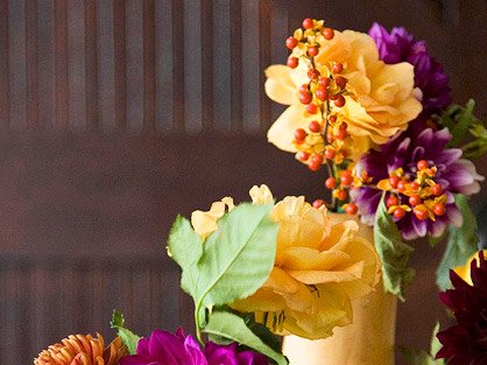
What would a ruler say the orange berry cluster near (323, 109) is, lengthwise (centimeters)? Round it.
Around 13 cm.

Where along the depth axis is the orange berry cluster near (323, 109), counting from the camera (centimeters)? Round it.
Around 114 cm.

